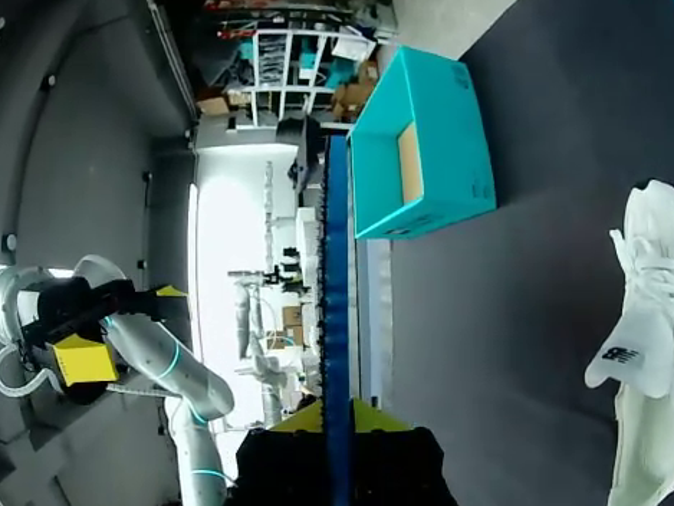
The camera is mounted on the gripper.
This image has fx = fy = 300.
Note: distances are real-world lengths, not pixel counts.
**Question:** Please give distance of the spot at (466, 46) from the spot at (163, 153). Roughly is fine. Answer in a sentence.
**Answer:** My estimate is 479 cm.

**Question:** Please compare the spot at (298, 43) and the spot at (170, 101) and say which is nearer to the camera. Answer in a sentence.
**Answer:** The spot at (298, 43) is nearer.

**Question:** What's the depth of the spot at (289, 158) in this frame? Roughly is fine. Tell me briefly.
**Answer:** 466 cm or so.

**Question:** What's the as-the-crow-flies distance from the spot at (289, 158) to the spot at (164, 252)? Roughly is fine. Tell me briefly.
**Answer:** 250 cm or so.

